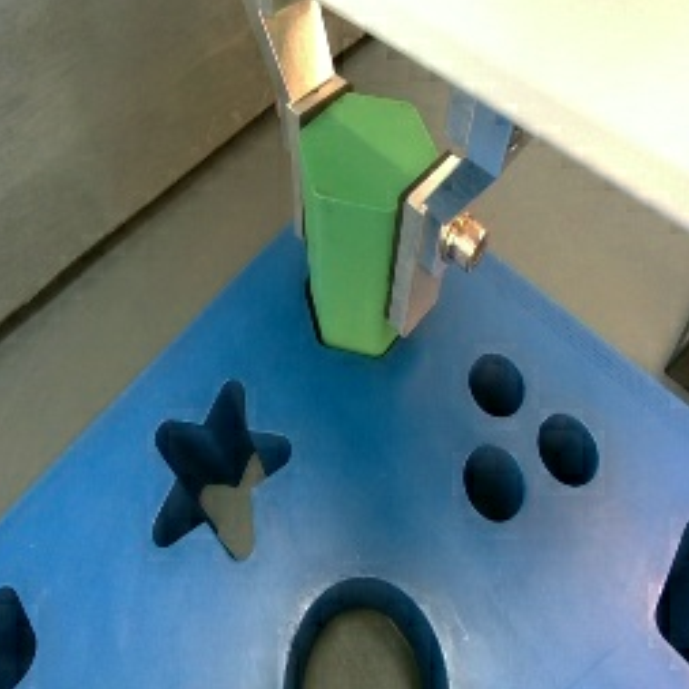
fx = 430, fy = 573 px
Measured in 3D, the distance from point (x=202, y=581) to point (x=377, y=526) is 5.3 cm.
Relative to the camera, point (x=420, y=93) sits at a depth of 29.8 cm.
Point (x=401, y=584) is at a depth of 12.3 cm.
Along the optical axis, point (x=202, y=581) is offset behind point (x=418, y=36) by 4.2 cm.
distance from point (x=418, y=36) to point (x=434, y=575) is roughly 10.4 cm
A string stretched from point (x=420, y=93) to point (x=548, y=412) would measure 21.4 cm.
In camera coordinates, point (x=434, y=575) has a depth of 12.4 cm.
